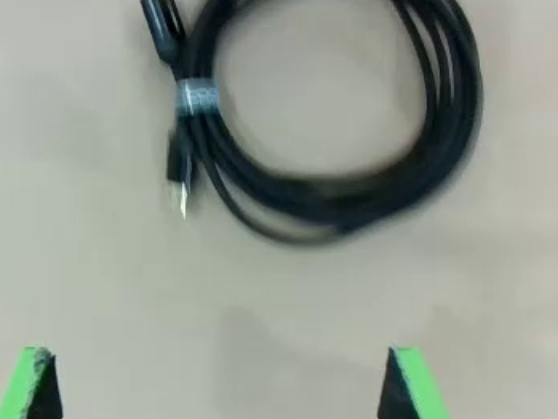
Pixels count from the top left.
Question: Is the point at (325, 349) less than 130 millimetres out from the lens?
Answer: No.

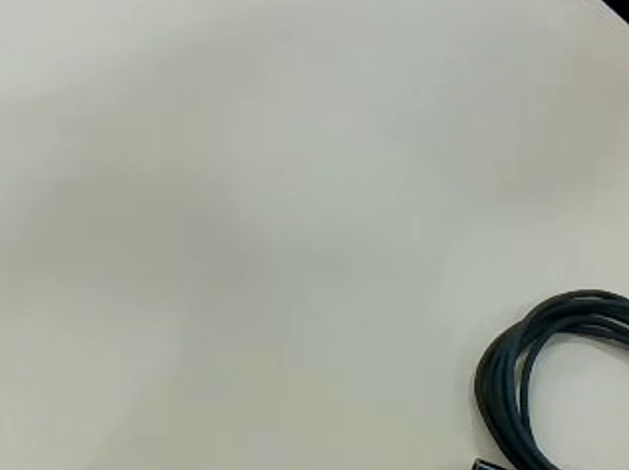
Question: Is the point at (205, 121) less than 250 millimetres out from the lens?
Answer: No.

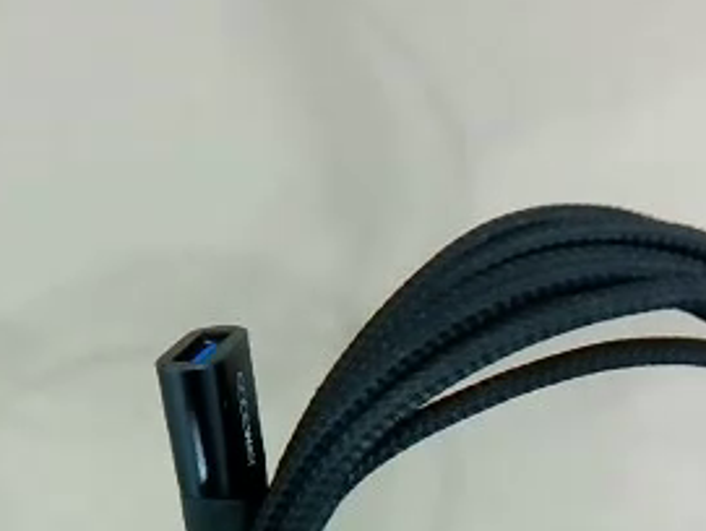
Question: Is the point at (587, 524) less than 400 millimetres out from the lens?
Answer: Yes.

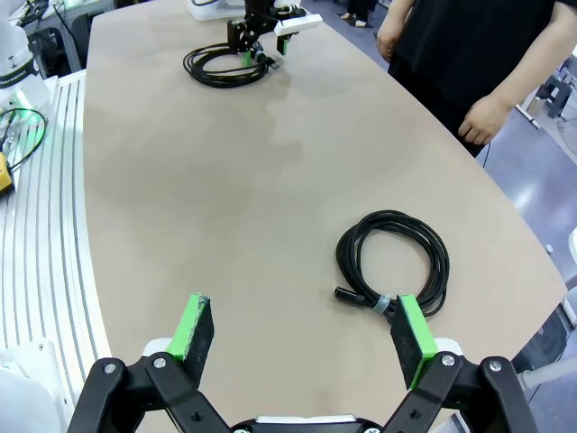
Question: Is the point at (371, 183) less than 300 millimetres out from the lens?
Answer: No.

